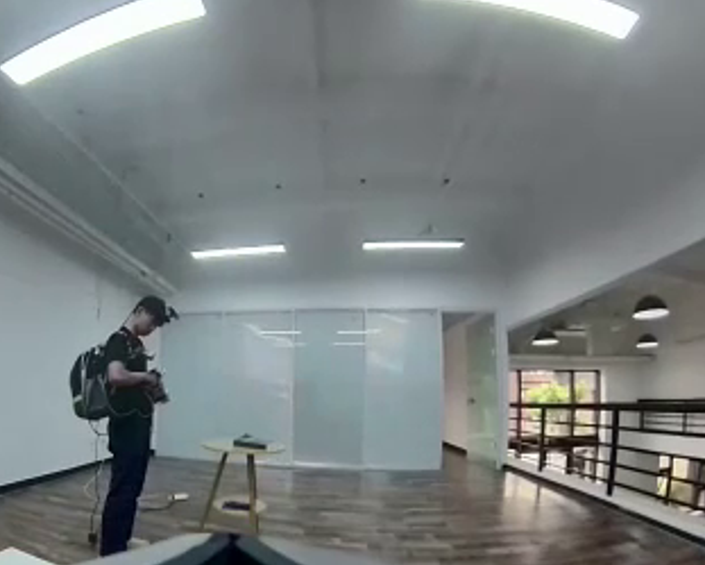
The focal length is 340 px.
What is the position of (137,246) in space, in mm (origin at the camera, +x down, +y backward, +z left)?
(-615, -4004, 2762)

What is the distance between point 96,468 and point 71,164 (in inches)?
134.81

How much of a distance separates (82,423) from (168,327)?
198.9 centimetres

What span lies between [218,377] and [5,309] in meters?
2.866

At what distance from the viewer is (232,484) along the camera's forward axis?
2924 mm

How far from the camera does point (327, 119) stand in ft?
10.648

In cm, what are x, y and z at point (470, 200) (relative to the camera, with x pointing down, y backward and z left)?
(-104.9, -463.6, -150.4)

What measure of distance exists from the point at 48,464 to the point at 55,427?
38.7 cm

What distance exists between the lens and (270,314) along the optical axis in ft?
15.437

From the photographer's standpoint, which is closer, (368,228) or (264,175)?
(264,175)

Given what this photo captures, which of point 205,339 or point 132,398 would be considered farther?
point 205,339

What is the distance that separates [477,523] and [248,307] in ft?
12.357

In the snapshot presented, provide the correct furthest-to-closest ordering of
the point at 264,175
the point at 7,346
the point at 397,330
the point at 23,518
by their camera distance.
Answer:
the point at 397,330, the point at 264,175, the point at 7,346, the point at 23,518

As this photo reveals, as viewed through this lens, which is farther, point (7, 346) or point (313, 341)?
point (313, 341)

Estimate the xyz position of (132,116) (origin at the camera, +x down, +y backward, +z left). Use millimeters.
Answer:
(-1649, -2704, 1855)

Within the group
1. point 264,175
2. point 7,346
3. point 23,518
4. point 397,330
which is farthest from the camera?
point 397,330

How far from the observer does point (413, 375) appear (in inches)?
182.41

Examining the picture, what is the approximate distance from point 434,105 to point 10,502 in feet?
16.284

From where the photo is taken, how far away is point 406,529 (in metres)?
2.181

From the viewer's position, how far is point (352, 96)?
304.3 cm

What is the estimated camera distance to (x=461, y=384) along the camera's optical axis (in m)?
5.586

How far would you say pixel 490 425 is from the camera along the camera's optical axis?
4.719 m

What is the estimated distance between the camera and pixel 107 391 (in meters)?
1.425
